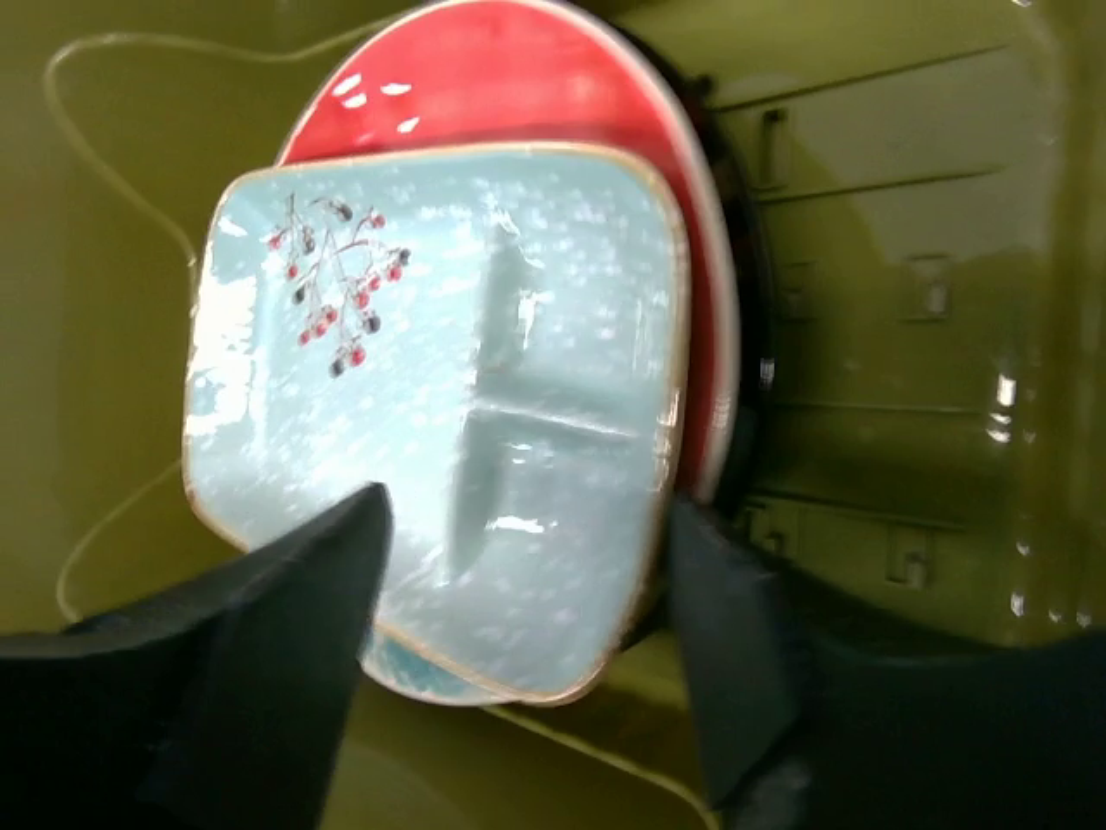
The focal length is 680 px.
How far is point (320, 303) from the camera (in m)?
0.233
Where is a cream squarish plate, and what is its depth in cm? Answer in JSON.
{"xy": [451, 327], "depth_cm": 19.3}
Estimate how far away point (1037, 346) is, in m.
0.168
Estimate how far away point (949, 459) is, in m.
0.183
